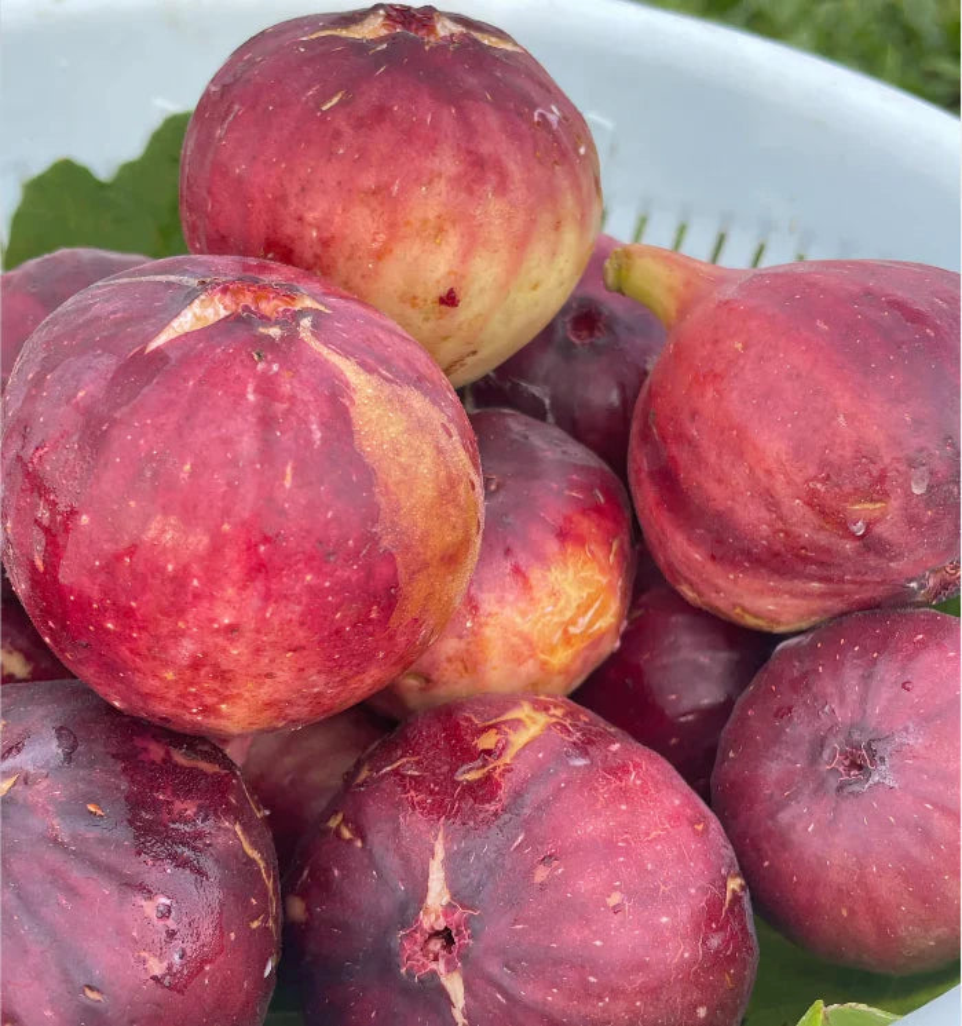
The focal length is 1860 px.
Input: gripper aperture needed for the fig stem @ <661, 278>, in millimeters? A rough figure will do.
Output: about 8 millimetres
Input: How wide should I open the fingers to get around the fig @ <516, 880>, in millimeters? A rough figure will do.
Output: about 45 millimetres
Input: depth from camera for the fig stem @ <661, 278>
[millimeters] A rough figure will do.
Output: about 224 millimetres
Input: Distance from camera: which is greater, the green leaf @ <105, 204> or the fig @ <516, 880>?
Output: the green leaf
